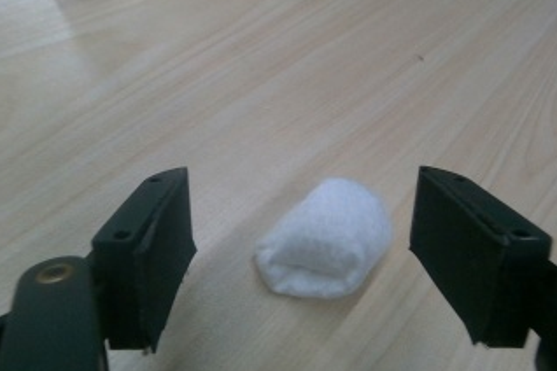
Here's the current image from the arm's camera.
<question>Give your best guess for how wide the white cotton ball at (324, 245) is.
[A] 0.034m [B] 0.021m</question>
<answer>A</answer>
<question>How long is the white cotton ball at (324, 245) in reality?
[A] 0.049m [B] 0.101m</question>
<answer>A</answer>
